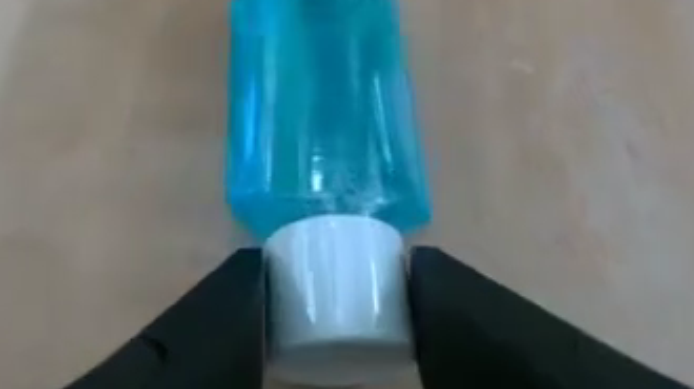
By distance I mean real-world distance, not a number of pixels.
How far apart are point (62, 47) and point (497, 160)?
9.7 cm

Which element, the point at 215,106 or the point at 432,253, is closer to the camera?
the point at 432,253

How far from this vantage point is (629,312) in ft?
0.429

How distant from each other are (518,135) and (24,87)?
0.345 ft

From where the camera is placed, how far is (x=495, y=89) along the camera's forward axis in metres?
0.155

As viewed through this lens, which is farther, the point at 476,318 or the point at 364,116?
the point at 364,116

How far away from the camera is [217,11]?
0.155 m

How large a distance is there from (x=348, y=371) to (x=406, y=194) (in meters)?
0.030

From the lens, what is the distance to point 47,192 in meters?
0.124

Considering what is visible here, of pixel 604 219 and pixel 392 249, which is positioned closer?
pixel 392 249

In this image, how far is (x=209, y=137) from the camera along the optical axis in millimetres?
136

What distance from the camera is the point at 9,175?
0.124 meters

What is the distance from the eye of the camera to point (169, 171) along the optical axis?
0.131 meters

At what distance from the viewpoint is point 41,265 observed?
11.6 centimetres

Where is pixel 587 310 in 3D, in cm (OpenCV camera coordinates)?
(4.3, 2.1, 13.0)

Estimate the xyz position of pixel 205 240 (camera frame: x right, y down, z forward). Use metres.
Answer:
(-0.026, 0.008, 0.124)

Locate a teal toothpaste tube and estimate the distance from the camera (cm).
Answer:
(327,83), 12.0 cm
